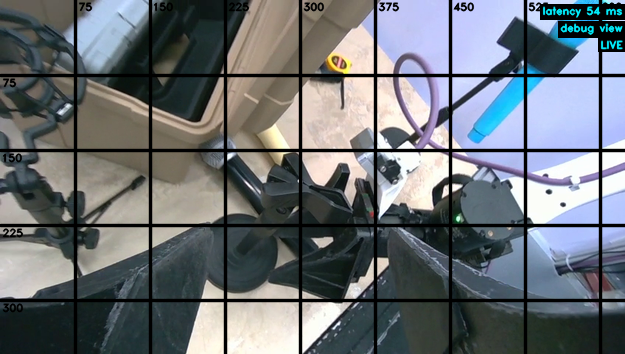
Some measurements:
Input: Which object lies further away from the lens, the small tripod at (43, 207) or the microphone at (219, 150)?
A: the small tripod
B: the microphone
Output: B
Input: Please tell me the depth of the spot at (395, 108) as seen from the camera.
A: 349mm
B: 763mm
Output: B
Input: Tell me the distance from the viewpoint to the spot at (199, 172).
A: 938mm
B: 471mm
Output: B
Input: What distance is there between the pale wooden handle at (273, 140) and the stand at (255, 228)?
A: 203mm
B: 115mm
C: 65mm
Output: A
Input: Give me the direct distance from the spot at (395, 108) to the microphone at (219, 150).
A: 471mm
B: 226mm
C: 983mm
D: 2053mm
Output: A
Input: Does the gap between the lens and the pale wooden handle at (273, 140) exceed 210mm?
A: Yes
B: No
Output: A
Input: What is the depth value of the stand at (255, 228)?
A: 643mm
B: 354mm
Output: B
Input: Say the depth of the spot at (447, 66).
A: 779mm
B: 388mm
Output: A
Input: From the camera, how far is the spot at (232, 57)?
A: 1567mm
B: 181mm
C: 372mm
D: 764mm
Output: C
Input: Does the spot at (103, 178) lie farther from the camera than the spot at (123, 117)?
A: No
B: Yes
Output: B
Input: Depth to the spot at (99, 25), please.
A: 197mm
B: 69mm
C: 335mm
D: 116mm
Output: C
